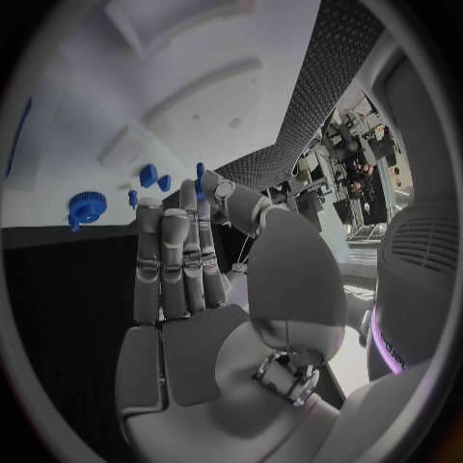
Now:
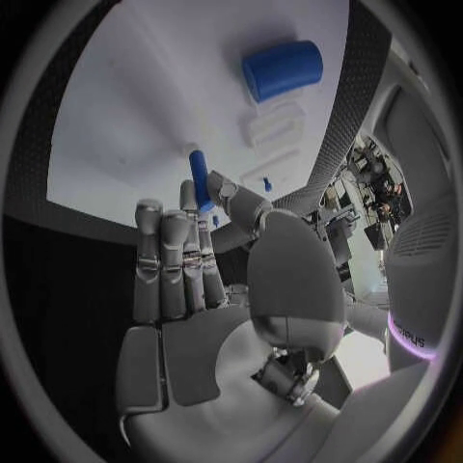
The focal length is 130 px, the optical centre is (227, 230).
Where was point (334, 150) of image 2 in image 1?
[320, 95]
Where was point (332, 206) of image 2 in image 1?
[303, 178]
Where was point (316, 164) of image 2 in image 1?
[292, 111]
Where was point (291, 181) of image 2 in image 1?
[252, 134]
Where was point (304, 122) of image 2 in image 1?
[266, 0]
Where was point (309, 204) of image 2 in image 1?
[278, 172]
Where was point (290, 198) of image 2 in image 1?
[253, 161]
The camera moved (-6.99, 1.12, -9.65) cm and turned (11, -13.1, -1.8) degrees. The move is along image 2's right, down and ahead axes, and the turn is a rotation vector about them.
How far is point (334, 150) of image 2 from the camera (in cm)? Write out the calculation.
In image 1: (320, 95)
Lens distortion: too large to triangulate
Depth ≈ 20.9 cm
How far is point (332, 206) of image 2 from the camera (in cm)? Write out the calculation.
In image 1: (303, 178)
Lens distortion: too large to triangulate
Depth ≈ 125.4 cm
